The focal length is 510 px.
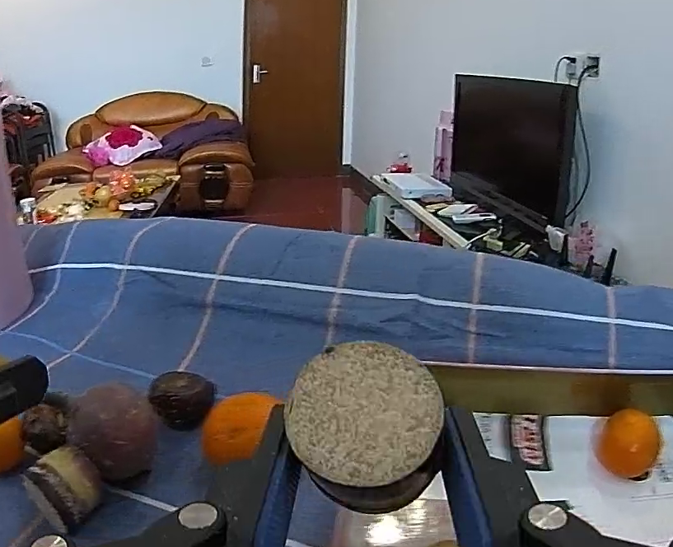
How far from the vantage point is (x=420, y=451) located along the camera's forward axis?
0.095 metres

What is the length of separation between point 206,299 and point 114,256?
4.29 inches

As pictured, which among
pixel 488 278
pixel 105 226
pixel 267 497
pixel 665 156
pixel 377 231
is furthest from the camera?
pixel 377 231

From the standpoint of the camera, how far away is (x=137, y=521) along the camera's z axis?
19.8 centimetres

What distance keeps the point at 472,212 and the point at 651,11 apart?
3.178 ft

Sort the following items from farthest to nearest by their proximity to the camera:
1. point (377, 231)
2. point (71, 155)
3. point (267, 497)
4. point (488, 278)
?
point (71, 155)
point (377, 231)
point (488, 278)
point (267, 497)

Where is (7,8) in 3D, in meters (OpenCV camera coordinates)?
(-2.906, -2.320, 3.290)

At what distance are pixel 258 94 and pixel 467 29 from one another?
7.696ft

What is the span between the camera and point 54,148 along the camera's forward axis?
385.3cm

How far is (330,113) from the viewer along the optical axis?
4.297 meters

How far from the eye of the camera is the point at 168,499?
0.698 ft

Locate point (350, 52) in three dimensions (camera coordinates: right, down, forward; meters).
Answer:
(0.103, -1.936, 4.141)

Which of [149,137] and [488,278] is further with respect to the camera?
[149,137]

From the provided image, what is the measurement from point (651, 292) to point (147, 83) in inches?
169.27

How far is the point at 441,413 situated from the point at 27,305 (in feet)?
1.378

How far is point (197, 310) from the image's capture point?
35.1 cm

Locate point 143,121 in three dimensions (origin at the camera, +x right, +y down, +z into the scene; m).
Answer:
(-1.481, -1.161, 3.560)

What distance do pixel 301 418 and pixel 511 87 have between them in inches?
69.63

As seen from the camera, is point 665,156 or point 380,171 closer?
point 665,156

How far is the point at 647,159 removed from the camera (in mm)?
1204

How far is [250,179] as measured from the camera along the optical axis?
3.315m

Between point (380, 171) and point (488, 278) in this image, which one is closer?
point (488, 278)

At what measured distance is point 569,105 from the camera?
4.383 feet
